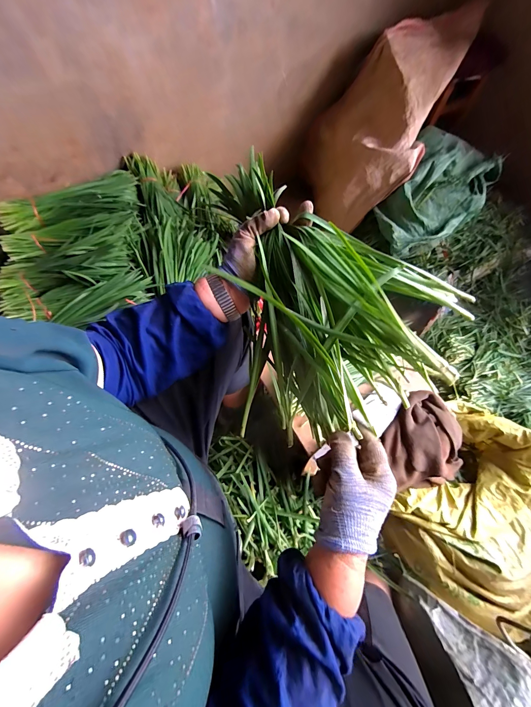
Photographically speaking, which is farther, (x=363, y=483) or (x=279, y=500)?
(x=279, y=500)

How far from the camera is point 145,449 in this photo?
0.904ft

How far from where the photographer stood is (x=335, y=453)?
0.324 metres

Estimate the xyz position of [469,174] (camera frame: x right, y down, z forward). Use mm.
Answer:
(685, -601, 970)

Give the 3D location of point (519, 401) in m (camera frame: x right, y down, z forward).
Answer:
(0.812, 0.153, 0.922)

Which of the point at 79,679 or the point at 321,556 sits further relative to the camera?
the point at 321,556

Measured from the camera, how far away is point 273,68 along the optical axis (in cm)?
101.2

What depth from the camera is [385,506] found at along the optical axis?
0.296 metres

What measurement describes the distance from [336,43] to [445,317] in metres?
1.075

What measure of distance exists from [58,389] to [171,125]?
1.128 m

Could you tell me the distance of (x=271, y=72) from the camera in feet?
3.358

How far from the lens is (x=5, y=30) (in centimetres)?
71.2

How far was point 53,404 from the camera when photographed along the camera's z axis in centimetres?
23.1

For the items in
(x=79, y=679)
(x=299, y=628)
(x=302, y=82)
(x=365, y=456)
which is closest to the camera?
(x=79, y=679)

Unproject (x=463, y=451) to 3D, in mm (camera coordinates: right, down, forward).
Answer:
(534, 265, 778)

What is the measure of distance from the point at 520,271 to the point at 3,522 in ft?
5.140

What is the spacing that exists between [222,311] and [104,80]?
92.6 centimetres

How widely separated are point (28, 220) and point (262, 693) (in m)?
1.196

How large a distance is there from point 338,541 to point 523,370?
1.138 meters

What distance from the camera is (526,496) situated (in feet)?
2.067

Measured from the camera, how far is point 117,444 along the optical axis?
25.5 centimetres

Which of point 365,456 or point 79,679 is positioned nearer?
point 79,679

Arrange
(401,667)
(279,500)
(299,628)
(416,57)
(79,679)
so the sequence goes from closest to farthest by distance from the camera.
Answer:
(79,679), (299,628), (401,667), (279,500), (416,57)
